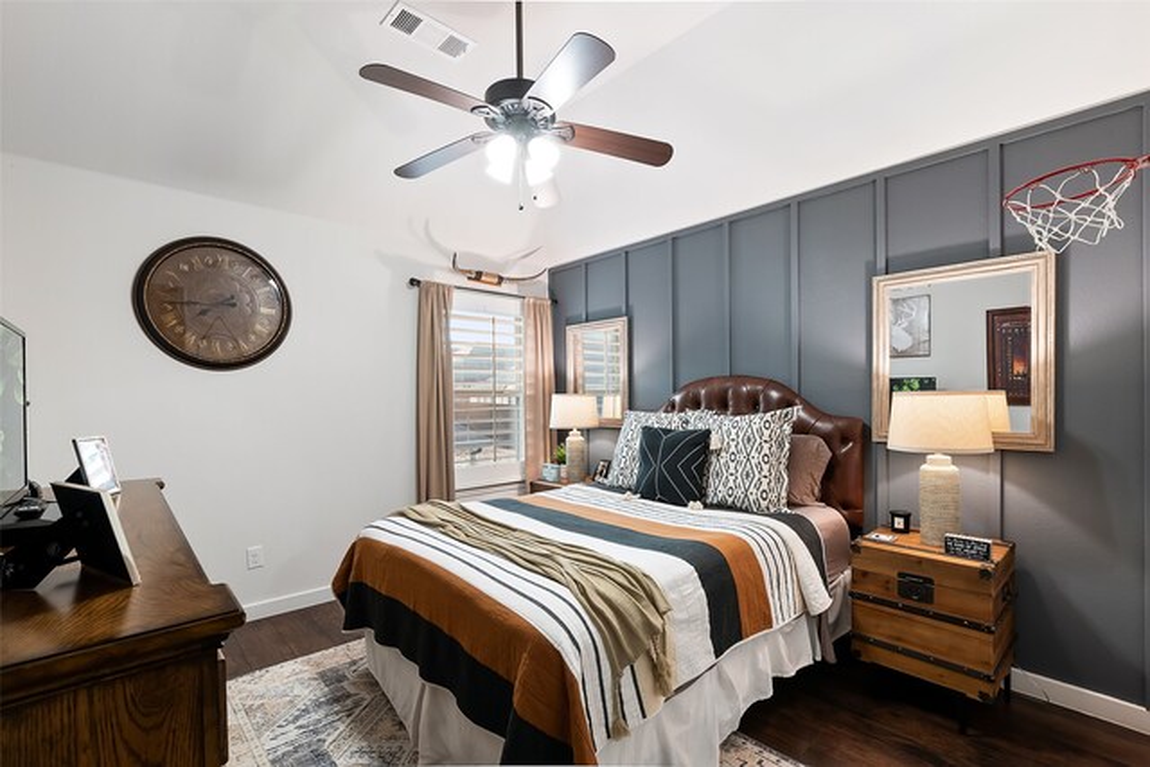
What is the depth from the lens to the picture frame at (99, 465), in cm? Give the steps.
Edge pixels: (92, 436), (110, 494)
True size across the line of sight ≈ 22.9 cm
Size in the image = √((110 − 92)² + (494 − 436)²) = 61 px
Focal length ≈ 520 px
Distance = focal length × true size ÷ size in the image = 520 × 22.9 ÷ 61 = 195.2 cm
